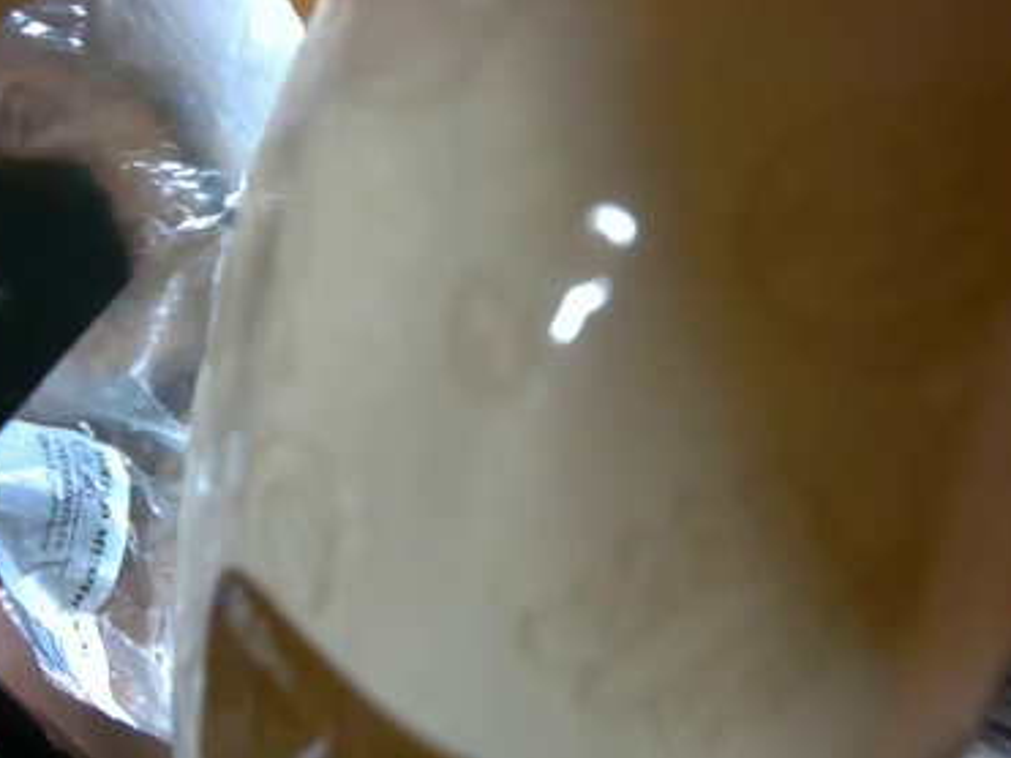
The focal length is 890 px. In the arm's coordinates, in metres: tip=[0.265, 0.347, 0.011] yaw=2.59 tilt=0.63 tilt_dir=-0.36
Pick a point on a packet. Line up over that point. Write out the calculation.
Packet: at (118, 25)
Where the gripper would land: (613, 610)
Error right in the image ≈ -0.063 m
Error up in the image ≈ 0.064 m
Image right, in the arm's axes = (cos(yaw), sin(yaw)) = (cos(2.59), sin(2.59)) = (-0.852, 0.524)
Image up, in the arm's axes = (-sin(yaw), cos(yaw)) = (-0.524, -0.852)
Move = error right × image right + error up × image up = -0.063 × (-0.852, 0.524) + 0.064 × (-0.524, -0.852) = (0.020, -0.088) m
New position = tip + move = (0.265, 0.347) + (0.020, -0.088) = (0.285, 0.259) m
Distance to move = √(0.020² + (-0.088)²) = 0.090 m
Lined up to begin with (within 0.02 m)? 0.090 ≥ 0.02, so no
